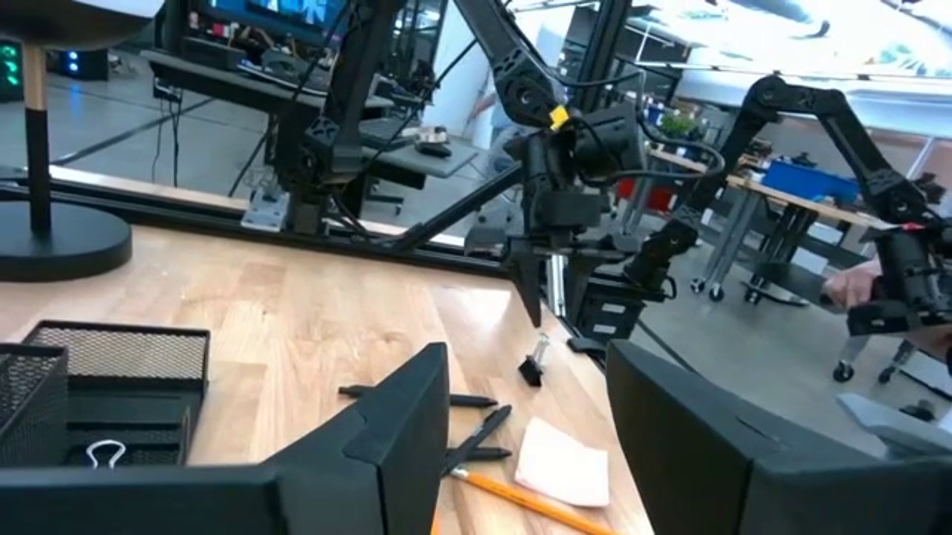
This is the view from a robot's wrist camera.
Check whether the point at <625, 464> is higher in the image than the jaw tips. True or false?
false

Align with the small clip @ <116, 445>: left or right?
left

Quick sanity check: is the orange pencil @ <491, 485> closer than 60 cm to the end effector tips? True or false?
true

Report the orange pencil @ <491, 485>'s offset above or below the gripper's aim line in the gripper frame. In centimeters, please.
down 21.2

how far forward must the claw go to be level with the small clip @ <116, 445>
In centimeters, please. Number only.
11.4

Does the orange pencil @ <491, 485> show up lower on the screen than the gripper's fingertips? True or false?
true

